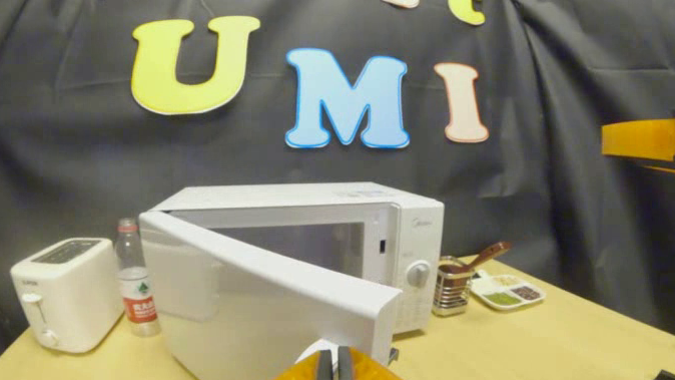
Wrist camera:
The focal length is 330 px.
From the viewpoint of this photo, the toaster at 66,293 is 33.3 cm away.
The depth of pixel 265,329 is 18.5 cm.
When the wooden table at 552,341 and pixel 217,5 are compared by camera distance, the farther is pixel 217,5.
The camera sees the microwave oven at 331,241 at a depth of 51.7 cm.
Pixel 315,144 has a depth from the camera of 83.6 cm.
